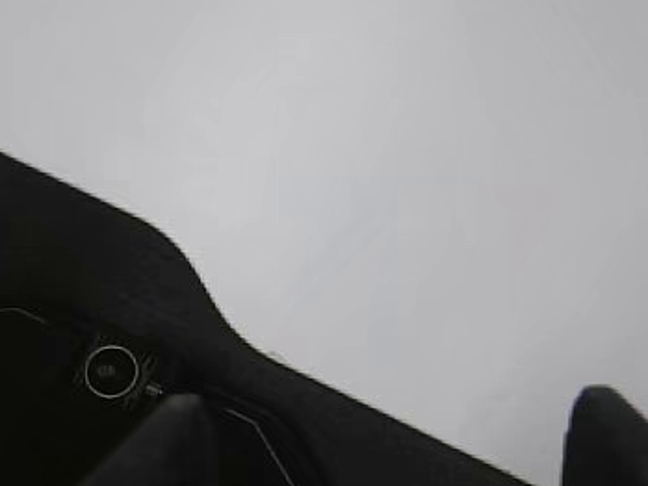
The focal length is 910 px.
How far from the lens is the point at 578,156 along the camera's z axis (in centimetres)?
31.5

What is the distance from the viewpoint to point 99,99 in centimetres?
33.3

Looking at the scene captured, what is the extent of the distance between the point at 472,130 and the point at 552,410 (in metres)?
0.10

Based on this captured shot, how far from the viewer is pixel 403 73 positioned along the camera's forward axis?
32.4 centimetres

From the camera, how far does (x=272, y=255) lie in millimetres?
319

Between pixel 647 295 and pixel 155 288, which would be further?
pixel 155 288

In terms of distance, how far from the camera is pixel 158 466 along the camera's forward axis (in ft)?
0.32

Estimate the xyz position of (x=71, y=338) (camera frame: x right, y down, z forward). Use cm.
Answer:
(-24.3, 9.3, 90.6)

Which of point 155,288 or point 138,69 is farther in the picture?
point 155,288

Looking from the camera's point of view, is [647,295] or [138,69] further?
[138,69]

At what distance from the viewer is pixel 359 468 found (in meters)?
0.95

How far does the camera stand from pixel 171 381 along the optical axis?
888 mm

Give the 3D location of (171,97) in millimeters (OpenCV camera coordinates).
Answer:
(-53, -51, 331)

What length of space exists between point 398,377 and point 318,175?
3.00 inches

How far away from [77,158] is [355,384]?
0.415 ft

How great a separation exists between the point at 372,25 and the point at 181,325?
2.282ft

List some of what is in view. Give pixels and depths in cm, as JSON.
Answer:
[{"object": "white desk", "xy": [546, 104], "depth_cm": 31.8}]

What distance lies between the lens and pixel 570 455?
0.369 feet
